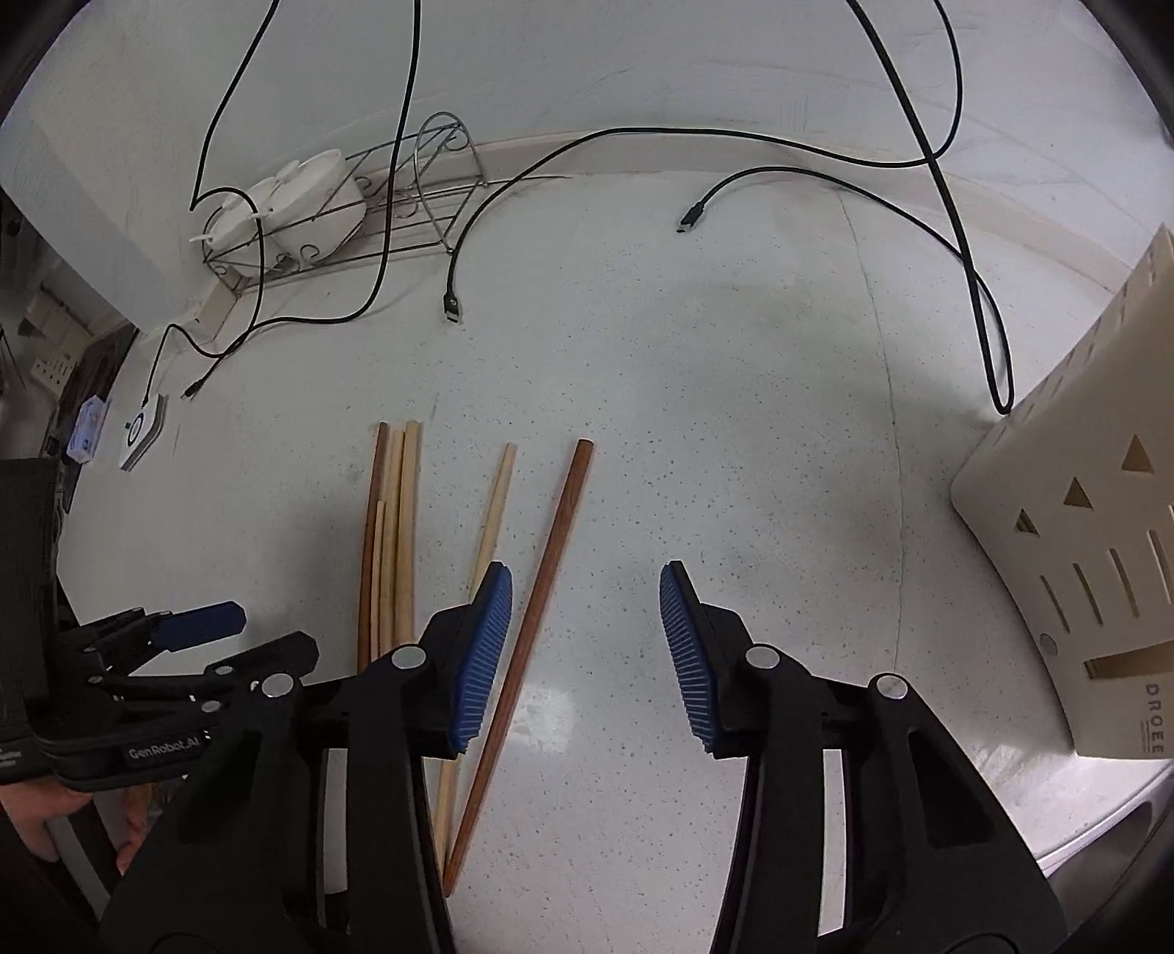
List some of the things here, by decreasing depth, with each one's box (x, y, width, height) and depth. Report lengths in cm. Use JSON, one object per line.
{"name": "metal wire rack", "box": [203, 112, 286, 184], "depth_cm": 34.7}
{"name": "white ceramic bowl", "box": [204, 177, 80, 101], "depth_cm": 29.5}
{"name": "white ceramic bowl", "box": [266, 150, 102, 114], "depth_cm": 27.7}
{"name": "light wooden chopstick", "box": [433, 443, 84, 432], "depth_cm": 16.9}

